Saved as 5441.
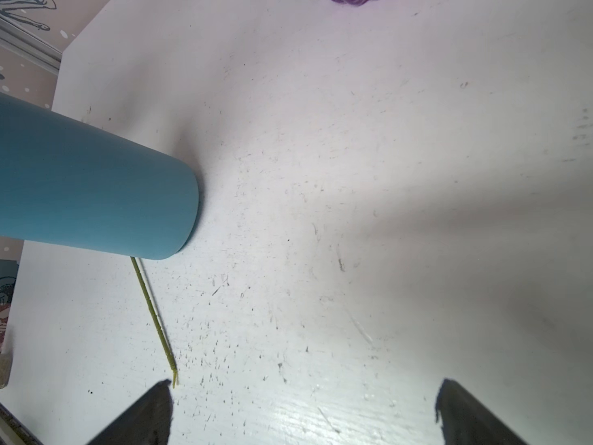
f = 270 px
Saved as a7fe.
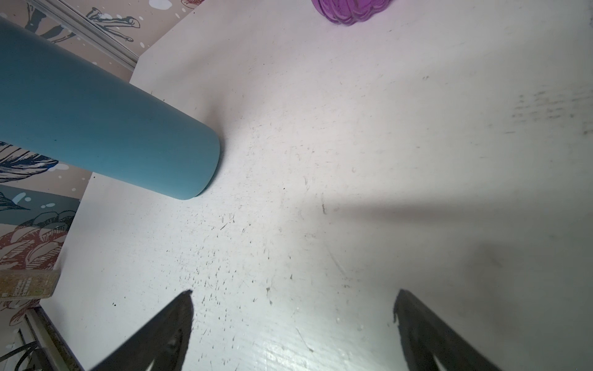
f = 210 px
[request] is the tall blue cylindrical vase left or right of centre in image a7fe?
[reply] Left.
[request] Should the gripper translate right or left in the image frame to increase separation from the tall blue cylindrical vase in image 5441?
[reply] Right.
